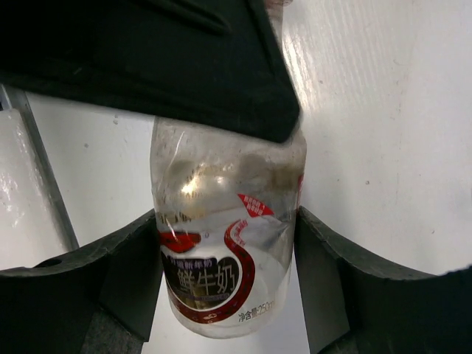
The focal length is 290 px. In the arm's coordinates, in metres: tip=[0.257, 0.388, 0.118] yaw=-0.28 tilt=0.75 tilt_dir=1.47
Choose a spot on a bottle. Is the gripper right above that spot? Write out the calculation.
Bottle: at (226, 187)
Going straight down, the gripper lands at: (231, 212)
Offset right in the image ~ 0.008 m
Offset up in the image ~ 0.020 m
Image right, in the arm's axes = (cos(yaw), sin(yaw)) = (cos(-0.28), sin(-0.28)) = (0.961, -0.276)
Image up, in the arm's axes = (-sin(yaw), cos(yaw)) = (0.276, 0.961)
Move = offset right * image right + offset up * image up = 0.008 * (0.961, -0.276) + 0.020 * (0.276, 0.961) = (0.013, 0.017) m
New position = tip + move = (0.257, 0.388) + (0.013, 0.017) = (0.270, 0.405) m
Length of the move = sqrt(0.013**2 + 0.017**2) = 0.021 m
Lined up (within 0.02 m)? 0.021 >= 0.02, so no
